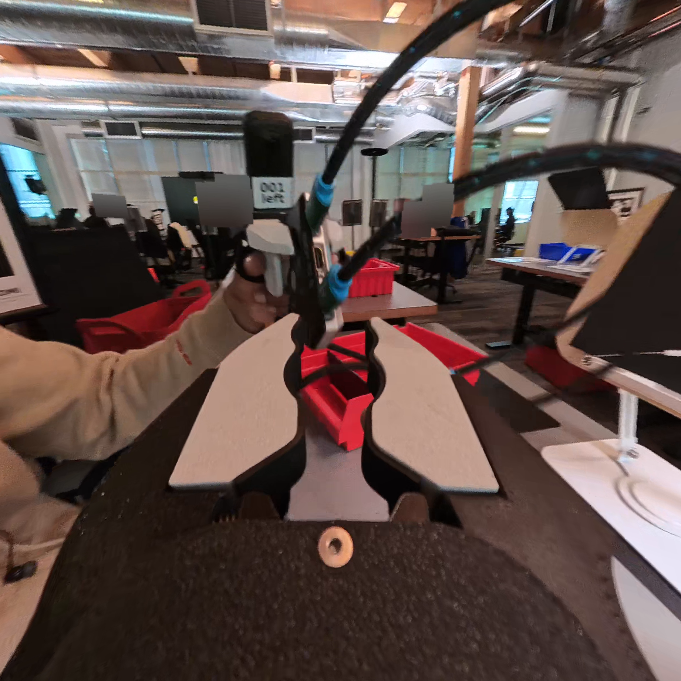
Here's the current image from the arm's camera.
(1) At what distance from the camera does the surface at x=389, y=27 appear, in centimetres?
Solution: 303.9 cm
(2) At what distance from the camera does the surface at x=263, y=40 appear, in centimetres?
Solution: 279.1 cm
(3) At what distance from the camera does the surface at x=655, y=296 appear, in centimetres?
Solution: 34.7 cm
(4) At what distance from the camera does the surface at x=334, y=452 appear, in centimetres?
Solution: 46.2 cm
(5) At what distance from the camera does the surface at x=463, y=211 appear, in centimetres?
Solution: 437.5 cm
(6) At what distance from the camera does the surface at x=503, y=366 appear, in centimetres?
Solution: 71.0 cm
